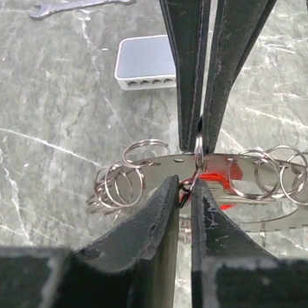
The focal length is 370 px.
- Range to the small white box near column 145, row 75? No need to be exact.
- 0.46m
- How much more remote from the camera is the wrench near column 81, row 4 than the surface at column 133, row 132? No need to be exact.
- 0.13m
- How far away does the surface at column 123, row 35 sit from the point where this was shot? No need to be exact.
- 0.53m
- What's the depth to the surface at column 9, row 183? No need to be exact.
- 0.46m
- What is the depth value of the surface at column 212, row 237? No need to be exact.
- 0.09m
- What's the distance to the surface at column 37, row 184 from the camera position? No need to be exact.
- 0.45m
